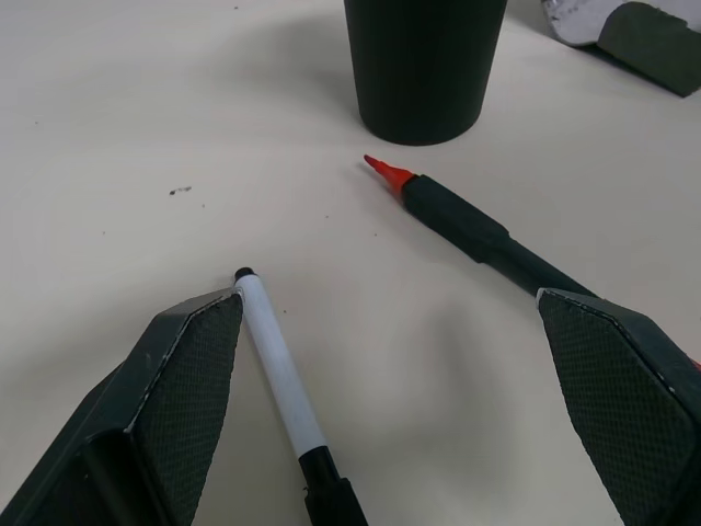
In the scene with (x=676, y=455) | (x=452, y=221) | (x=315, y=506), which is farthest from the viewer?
(x=452, y=221)

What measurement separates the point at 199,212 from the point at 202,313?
4.28 inches

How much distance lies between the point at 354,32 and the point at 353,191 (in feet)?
0.208

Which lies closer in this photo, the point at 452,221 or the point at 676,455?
the point at 676,455

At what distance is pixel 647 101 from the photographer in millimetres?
205

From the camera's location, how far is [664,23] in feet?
0.655

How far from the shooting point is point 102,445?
5.6 cm

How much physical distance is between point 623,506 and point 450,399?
0.187 ft

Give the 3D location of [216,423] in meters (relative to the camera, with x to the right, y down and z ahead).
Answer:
(-0.025, 0.030, 0.081)

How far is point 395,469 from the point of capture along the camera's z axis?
0.378 ft

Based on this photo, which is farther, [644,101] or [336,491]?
[644,101]

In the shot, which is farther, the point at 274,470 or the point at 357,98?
the point at 357,98

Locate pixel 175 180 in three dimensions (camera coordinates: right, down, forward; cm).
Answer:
(-7.7, -3.7, 19.0)

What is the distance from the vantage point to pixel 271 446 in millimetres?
121

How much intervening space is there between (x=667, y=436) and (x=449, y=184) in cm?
13.2

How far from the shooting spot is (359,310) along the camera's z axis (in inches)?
5.72

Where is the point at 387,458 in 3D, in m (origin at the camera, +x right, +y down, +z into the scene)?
(0.010, 0.053, 0.117)

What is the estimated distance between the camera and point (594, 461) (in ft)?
0.259

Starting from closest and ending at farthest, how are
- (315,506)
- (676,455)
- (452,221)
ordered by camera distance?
(676,455)
(315,506)
(452,221)

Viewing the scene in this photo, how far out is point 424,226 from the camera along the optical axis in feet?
0.547

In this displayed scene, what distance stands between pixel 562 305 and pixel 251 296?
0.098 meters

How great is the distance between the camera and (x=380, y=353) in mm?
135

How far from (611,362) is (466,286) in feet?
0.250
